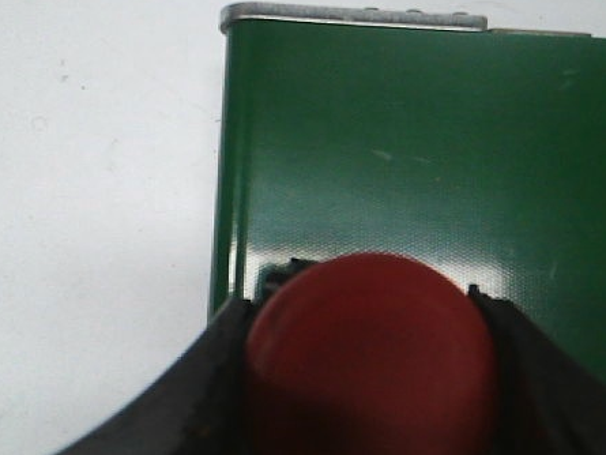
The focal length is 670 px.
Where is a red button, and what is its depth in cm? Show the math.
Pixel: (369, 405)
Edge pixels: (245, 393), (496, 393)
Apparent size = 496 − 245 = 251 px
Physical size ≈ 3.8 cm
Distance from the camera = focal length × physical size / apparent size = 670 × 3.8 / 251 = 10.1 cm
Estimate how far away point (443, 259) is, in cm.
19.4
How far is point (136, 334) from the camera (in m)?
0.251
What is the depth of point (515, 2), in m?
0.281
